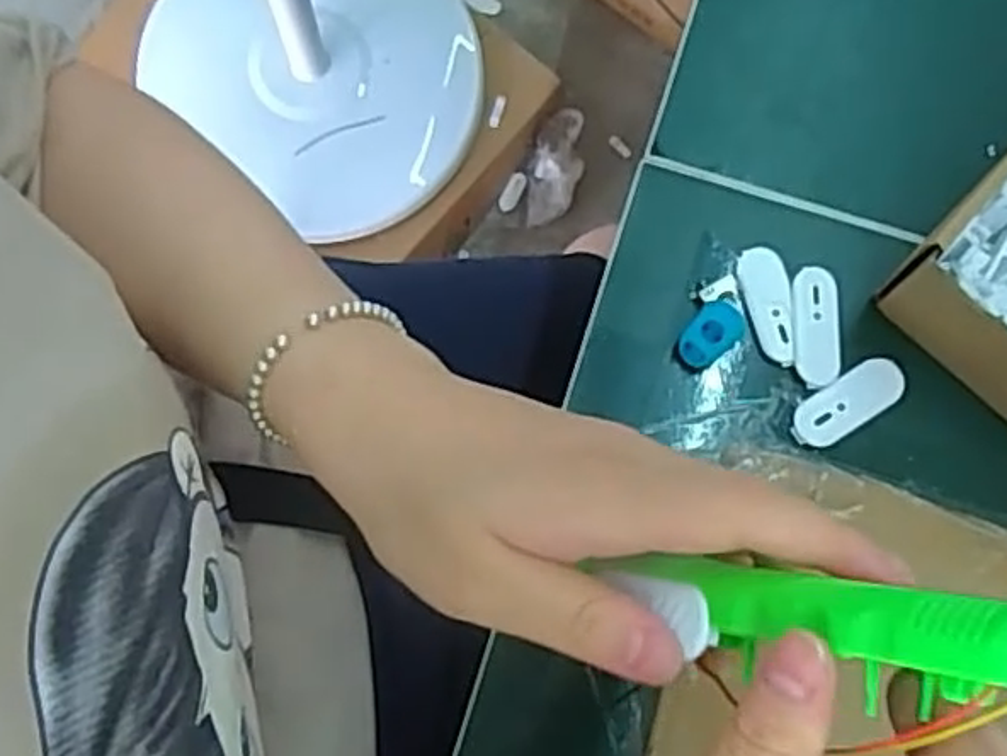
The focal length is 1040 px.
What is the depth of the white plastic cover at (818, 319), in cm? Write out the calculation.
Edges: (814, 265), (818, 388)
Actual span ≈ 5.0 cm
Apparent span = √((818 - 814)² + (388 - 265)²) = 123 px
Depth = focal length × actual span / apparent span = 1040 × 5.0 / 123 = 42.3 cm
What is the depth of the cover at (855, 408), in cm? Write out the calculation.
Edges: (795, 438), (901, 369)
Actual span ≈ 5.1 cm
Apparent span = √((901 - 795)² + (438 - 369)²) = 126 px
Depth = focal length × actual span / apparent span = 1040 × 5.1 / 126 = 42.1 cm
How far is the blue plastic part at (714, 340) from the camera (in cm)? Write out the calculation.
Edges: (737, 306), (680, 363)
Actual span ≈ 3.2 cm
Apparent span = √((737 - 680)² + (363 - 306)²) = 81 px
Depth = focal length × actual span / apparent span = 1040 × 3.2 / 81 = 41.1 cm
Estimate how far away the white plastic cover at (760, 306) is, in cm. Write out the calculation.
Edges: (752, 247), (789, 366)
Actual span ≈ 5.1 cm
Apparent span = √((789 - 752)² + (366 - 247)²) = 125 px
Depth = focal length × actual span / apparent span = 1040 × 5.1 / 125 = 42.4 cm
